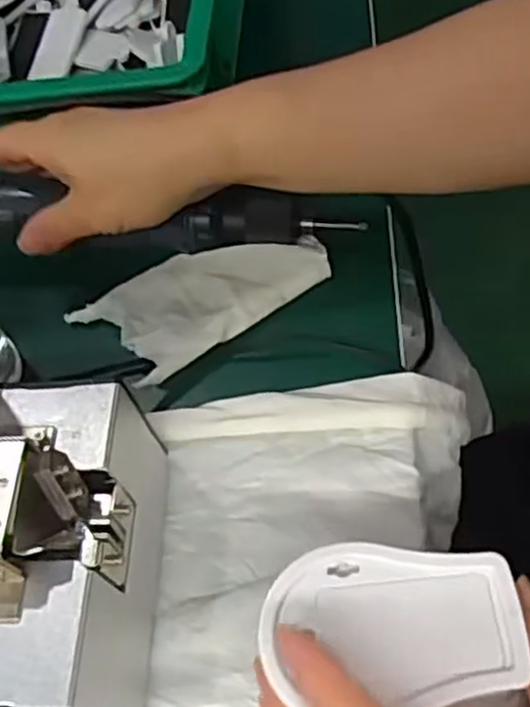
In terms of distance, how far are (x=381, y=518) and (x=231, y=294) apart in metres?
0.143

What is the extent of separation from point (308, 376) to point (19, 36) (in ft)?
1.148

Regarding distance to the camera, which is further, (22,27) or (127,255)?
(22,27)

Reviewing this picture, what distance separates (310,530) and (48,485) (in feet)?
0.407

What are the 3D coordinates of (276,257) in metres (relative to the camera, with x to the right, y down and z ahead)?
(0.006, -0.052, 0.406)

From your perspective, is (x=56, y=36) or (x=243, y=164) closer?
(x=243, y=164)

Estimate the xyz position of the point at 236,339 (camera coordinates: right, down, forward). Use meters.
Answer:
(-0.015, -0.007, 0.395)

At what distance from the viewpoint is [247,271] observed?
409 millimetres

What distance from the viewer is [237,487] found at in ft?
1.173

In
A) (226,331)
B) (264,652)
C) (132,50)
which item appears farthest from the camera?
(132,50)

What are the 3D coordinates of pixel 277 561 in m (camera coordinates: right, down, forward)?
(0.005, 0.093, 0.332)

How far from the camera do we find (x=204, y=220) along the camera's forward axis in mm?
407

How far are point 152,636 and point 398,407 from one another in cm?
15.4

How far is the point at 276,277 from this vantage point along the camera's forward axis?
16.16 inches

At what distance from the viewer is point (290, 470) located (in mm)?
355

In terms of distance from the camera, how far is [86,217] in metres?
0.378

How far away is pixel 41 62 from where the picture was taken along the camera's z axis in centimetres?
51.2

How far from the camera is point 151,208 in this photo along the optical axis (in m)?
0.373

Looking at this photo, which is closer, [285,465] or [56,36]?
[285,465]

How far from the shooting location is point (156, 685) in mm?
315

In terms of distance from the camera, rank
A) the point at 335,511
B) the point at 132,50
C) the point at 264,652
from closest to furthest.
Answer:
the point at 264,652 → the point at 335,511 → the point at 132,50

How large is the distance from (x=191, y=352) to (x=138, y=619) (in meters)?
0.134

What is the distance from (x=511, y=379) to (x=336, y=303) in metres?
0.781
